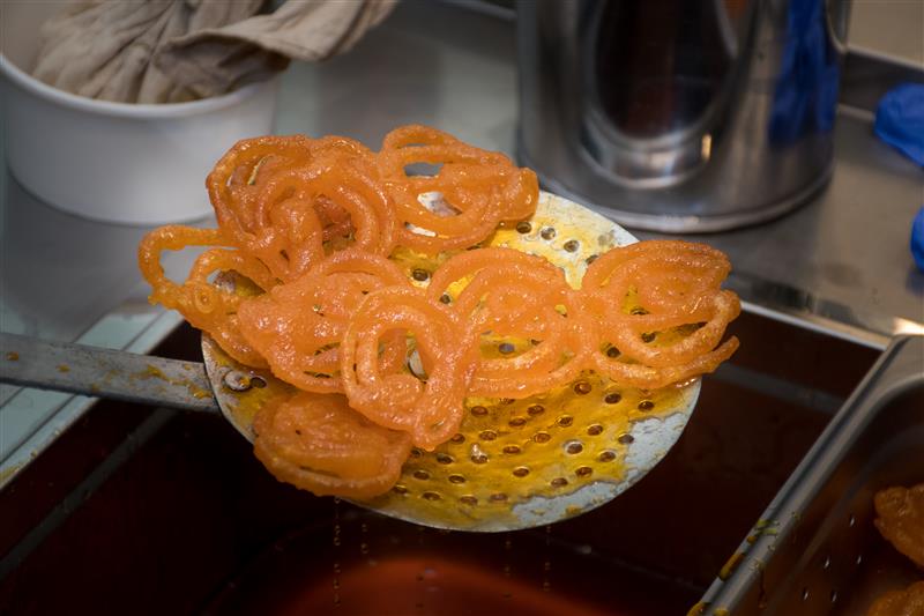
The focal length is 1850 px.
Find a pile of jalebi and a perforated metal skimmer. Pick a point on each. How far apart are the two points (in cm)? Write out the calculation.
Pile of jalebi: pixel (393, 320), depth ≈ 69.2 cm
Perforated metal skimmer: pixel (514, 432), depth ≈ 70.6 cm
Offset in the image plane ≈ 6.3 cm
Depth offset = 70.6 − 69.2 = 1.4 cm
Straight-line distance = √(offset in the image plane² + depth offset²) = √(6.3² + 1.4²) = 6.5 cm
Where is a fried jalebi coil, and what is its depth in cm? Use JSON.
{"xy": [299, 199], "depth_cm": 73.1}
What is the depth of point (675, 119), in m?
0.851
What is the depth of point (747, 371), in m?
0.874
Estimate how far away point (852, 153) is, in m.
0.977
